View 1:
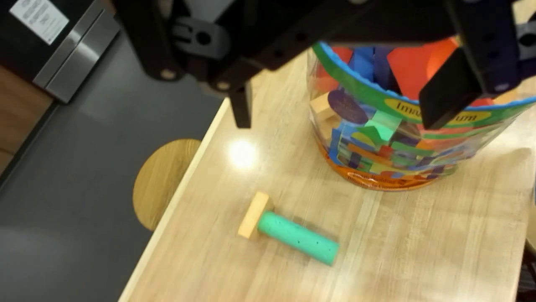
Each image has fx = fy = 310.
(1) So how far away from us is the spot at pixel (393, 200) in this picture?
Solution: Approximately 14.7 inches
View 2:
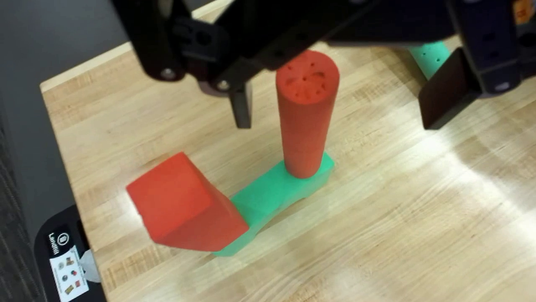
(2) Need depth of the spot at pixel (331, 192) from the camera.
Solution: Approximately 10.4 inches
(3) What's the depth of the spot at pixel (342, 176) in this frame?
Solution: Approximately 10.5 inches
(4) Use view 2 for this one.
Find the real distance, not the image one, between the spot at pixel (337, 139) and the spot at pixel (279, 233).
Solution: Approximately 3.8 inches
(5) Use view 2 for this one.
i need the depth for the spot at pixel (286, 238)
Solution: Approximately 10.0 inches
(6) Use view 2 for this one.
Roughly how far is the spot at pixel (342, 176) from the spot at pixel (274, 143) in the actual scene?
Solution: Approximately 2.7 inches
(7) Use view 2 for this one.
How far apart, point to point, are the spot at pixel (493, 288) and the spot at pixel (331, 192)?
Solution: Approximately 5.3 inches
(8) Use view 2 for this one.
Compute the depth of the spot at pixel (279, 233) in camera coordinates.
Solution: Approximately 10.1 inches
